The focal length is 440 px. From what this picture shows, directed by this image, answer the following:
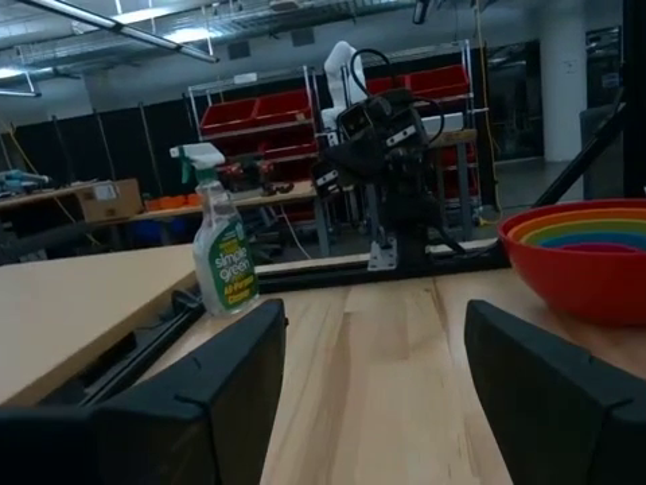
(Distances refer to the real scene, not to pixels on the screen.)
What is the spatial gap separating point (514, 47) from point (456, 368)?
5261 millimetres

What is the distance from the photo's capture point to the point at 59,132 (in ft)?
16.308

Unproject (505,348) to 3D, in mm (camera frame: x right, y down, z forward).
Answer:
(36, 21, 83)

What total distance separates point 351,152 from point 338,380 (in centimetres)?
27.7

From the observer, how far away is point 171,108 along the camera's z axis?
4.682 metres

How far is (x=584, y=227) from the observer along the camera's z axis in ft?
1.884

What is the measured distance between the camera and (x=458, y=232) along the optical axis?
3.182m

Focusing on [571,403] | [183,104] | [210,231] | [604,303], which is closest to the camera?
[571,403]

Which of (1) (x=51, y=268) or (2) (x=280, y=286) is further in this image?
(1) (x=51, y=268)

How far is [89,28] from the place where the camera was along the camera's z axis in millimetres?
5057

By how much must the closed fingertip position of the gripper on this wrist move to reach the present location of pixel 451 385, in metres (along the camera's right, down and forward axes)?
(0.111, 0.122, 0.314)

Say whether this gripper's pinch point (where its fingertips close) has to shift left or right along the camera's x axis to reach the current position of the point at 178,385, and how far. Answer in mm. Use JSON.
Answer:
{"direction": "left", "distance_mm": 38}

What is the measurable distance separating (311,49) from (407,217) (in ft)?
15.941

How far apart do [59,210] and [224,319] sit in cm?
342.4

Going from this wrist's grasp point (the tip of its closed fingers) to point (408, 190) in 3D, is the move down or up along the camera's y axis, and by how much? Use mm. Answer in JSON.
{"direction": "up", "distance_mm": 103}

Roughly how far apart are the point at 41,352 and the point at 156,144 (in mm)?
4499

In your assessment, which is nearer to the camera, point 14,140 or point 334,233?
point 334,233

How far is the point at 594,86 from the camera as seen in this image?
4.679m

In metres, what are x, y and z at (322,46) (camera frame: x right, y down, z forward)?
(-0.004, -2.255, 5.033)

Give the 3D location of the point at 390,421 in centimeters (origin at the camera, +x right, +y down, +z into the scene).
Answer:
(6.2, 16.2, 39.0)

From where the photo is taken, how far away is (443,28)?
4.818 meters

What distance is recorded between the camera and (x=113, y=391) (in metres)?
0.514

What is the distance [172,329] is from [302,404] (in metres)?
0.303

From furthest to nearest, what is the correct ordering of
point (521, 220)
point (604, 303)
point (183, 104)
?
point (183, 104) > point (521, 220) > point (604, 303)

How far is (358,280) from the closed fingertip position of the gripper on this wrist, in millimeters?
652

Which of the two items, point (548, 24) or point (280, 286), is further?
point (548, 24)

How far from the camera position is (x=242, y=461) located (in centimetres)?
7.5
